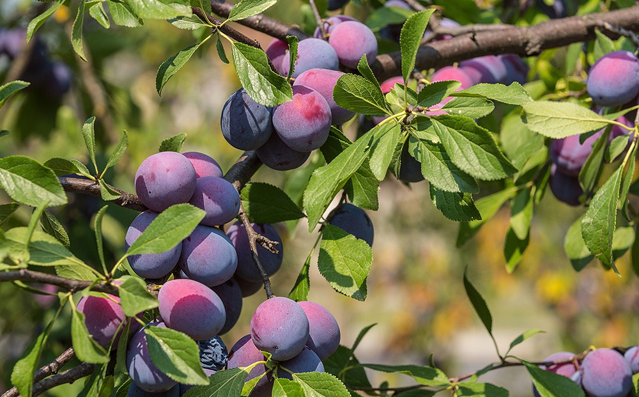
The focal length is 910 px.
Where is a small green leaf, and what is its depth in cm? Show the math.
Position in the image: (602, 220)
Endpoints: (597, 258), (617, 169)
Apparent span = √((617 - 597)² + (258 - 169)²) = 91 px
True span ≈ 5.6 cm
Distance = focal length · true span / apparent span = 910 · 5.6 / 91 = 56.0 cm
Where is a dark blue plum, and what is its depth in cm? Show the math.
Position in the image: (191, 309)
Endpoints: (160, 289), (221, 327)
Apparent span = √((221 - 160)² + (327 - 289)²) = 72 px
True span ≈ 3.7 cm
Distance = focal length · true span / apparent span = 910 · 3.7 / 72 = 46.8 cm
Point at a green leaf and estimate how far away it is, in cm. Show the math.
Position in the image: (335, 177)
Endpoints: (307, 213), (382, 124)
Apparent span = √((382 - 307)² + (213 - 124)²) = 116 px
True span ≈ 6.2 cm
Distance = focal length · true span / apparent span = 910 · 6.2 / 116 = 48.6 cm
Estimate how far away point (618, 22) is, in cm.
70.1
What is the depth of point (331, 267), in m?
0.513
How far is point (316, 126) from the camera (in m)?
0.516
